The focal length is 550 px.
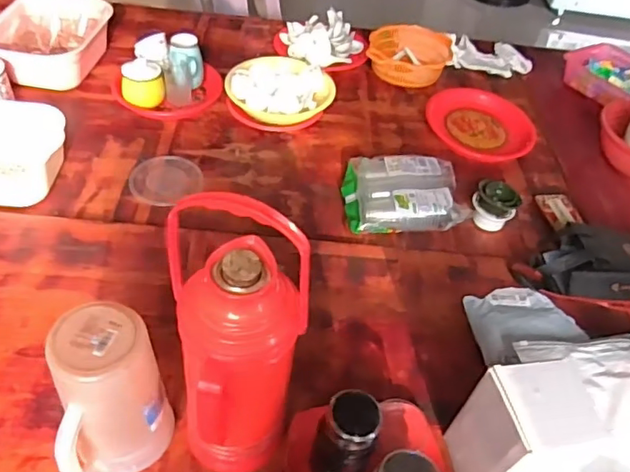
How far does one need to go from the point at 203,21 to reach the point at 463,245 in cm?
101.7

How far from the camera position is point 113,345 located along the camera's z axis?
582 millimetres

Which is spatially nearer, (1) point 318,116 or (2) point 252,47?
(1) point 318,116

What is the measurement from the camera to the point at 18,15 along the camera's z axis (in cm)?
133.9

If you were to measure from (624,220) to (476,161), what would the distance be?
0.35 meters

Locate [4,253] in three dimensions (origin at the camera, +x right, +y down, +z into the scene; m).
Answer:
(-0.535, 0.031, 0.933)

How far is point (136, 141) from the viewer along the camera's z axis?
1190 millimetres

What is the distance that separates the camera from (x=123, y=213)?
104.7 cm

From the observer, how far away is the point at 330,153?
1265 millimetres

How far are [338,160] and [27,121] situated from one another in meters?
0.64

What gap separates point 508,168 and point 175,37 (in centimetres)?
83.6

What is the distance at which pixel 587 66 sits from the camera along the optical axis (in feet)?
5.04

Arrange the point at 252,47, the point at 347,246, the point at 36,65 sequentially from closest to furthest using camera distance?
the point at 347,246 → the point at 36,65 → the point at 252,47

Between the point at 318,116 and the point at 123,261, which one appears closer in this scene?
the point at 123,261

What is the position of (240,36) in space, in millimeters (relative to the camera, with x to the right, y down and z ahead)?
(-214, -570, 1585)

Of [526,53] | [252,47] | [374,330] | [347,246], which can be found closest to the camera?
[374,330]

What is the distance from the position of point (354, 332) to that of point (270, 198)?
0.35 m

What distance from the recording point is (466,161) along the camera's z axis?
1289 mm

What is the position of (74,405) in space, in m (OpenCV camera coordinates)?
(-0.264, 0.187, 0.593)

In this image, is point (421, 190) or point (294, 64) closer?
point (421, 190)

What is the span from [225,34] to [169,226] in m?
1.19

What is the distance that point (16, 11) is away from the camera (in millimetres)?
1342

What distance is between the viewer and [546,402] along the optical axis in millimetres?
643
